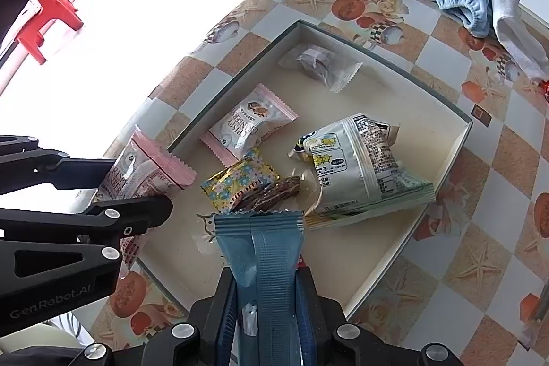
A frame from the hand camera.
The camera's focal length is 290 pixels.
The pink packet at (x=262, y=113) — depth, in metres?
It's about 0.257 m away.
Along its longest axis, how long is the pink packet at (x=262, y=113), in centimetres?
That's around 8.1 cm.
